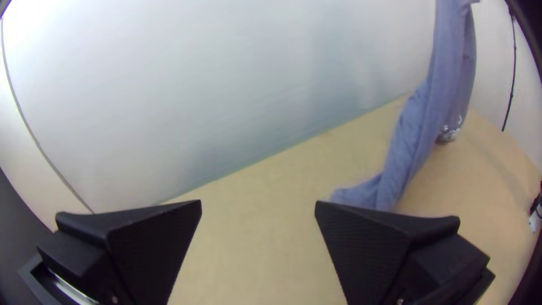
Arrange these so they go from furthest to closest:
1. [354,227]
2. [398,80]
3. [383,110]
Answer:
[398,80]
[383,110]
[354,227]

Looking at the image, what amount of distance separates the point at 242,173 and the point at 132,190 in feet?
1.439

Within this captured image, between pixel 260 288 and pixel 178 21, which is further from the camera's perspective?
pixel 178 21

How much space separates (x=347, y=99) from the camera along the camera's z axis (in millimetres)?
639

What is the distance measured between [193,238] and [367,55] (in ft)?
2.595

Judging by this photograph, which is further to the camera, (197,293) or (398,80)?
(398,80)

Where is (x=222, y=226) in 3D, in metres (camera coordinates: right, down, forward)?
(-0.075, 0.152, 0.401)

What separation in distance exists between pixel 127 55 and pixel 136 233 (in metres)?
0.540

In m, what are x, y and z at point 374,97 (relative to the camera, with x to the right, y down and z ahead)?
(0.475, -0.237, 0.667)

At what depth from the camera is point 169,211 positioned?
0.073 m

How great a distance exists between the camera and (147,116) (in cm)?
49.2

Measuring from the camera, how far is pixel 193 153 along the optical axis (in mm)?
596

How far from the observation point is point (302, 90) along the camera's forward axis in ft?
1.902

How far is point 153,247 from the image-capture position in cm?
5.9

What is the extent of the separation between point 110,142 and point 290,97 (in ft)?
1.948

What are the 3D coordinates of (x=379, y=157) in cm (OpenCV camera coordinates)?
(29.4, 0.3, 40.3)

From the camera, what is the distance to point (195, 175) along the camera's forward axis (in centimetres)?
64.3

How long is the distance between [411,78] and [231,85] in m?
0.842

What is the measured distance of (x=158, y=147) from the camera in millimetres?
552

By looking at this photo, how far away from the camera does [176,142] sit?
0.561 meters

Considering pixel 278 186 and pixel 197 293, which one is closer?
pixel 197 293

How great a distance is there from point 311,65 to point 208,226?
1.756 feet

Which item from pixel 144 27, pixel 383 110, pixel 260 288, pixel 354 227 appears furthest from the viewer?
pixel 383 110
